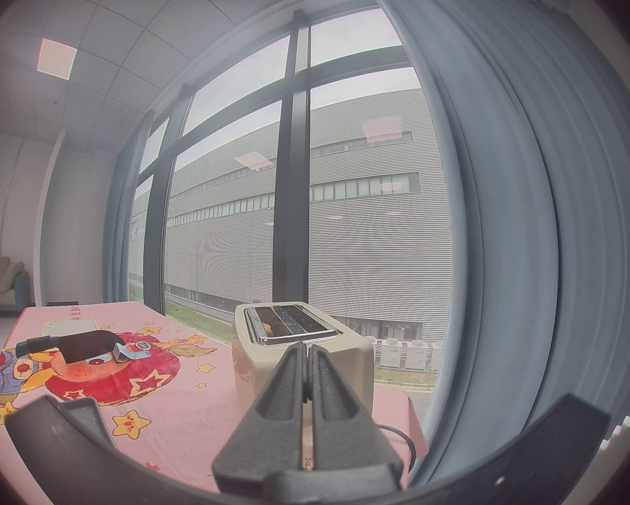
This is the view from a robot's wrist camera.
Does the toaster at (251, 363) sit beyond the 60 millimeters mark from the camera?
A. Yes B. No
A
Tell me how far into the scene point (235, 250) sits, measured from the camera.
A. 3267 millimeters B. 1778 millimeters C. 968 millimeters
C
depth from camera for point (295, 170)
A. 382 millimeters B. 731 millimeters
B
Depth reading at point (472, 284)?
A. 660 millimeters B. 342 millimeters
B
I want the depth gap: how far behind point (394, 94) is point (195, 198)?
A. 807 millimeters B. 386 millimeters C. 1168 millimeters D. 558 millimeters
D
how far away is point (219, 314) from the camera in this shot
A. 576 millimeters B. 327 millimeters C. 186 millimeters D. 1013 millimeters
D
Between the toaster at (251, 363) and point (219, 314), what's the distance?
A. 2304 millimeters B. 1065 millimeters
B
